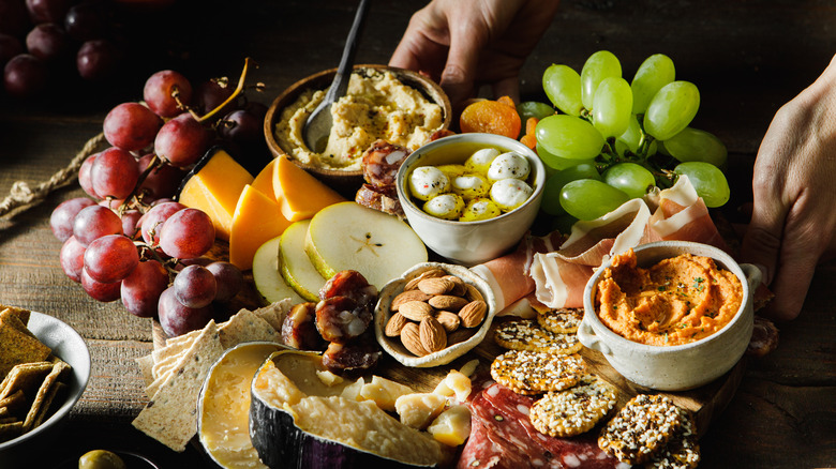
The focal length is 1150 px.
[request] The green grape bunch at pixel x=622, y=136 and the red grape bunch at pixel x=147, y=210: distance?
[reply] 289 mm
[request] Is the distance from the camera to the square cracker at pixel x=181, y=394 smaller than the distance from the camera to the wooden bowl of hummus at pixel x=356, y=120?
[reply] yep
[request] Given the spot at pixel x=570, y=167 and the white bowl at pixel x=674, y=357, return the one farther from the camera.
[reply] the spot at pixel x=570, y=167
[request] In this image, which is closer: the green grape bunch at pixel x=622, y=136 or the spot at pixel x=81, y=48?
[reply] the green grape bunch at pixel x=622, y=136
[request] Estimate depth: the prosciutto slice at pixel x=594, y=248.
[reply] 630 mm
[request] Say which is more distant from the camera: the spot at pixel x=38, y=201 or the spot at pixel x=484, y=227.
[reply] the spot at pixel x=38, y=201
